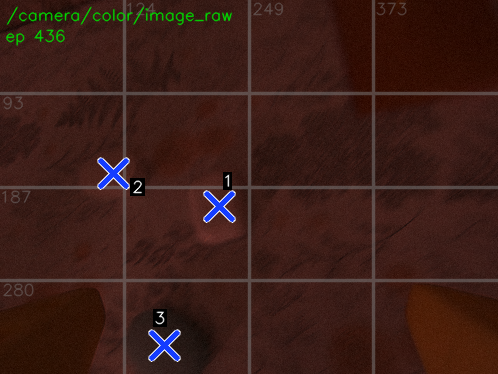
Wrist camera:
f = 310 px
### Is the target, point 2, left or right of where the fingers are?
For point 2, it's left.

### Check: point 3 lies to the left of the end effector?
yes

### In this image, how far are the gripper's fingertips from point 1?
It's 14.1 cm.

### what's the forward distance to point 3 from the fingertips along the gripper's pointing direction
Still 6.7 cm.

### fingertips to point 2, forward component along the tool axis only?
Something like 17.3 cm.

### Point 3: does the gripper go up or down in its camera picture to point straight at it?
The answer is down.

